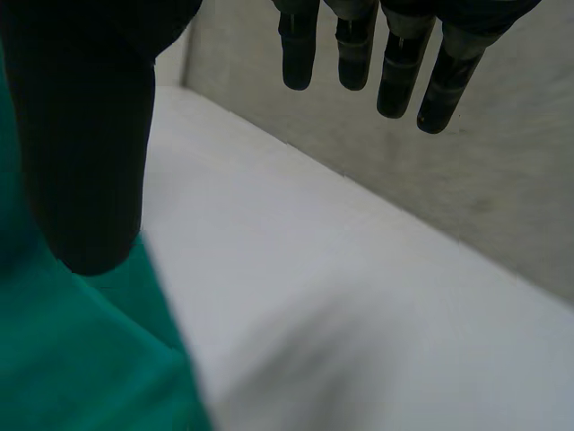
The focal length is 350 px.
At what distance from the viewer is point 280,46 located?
2.445ft

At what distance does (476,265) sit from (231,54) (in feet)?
2.244

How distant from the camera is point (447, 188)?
0.600 metres

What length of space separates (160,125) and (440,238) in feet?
1.758

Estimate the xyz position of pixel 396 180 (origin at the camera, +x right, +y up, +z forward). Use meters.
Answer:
(0.208, 0.060, 0.652)

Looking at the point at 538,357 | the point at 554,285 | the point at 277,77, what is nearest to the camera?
the point at 538,357

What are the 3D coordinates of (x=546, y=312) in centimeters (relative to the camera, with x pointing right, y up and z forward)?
(36.6, -14.0, 48.7)

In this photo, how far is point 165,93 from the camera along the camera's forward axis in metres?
0.834

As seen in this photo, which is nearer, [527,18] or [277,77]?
[527,18]

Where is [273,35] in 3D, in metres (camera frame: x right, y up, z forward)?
(-0.021, 0.376, 0.748)

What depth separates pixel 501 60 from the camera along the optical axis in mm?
516

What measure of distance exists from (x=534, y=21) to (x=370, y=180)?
33.6 cm

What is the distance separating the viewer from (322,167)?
2.358 ft

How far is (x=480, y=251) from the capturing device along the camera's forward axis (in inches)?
23.11

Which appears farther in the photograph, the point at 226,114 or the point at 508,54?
the point at 226,114

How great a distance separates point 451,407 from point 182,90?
2.897ft

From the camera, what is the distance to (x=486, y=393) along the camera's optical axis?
1.024 feet

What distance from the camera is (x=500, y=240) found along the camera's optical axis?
568 millimetres

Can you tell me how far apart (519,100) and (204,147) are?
1.643 feet

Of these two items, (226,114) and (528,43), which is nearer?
(528,43)

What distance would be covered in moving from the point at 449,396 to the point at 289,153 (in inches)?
20.88

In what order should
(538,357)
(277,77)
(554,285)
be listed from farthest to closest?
1. (277,77)
2. (554,285)
3. (538,357)

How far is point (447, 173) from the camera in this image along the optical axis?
596mm
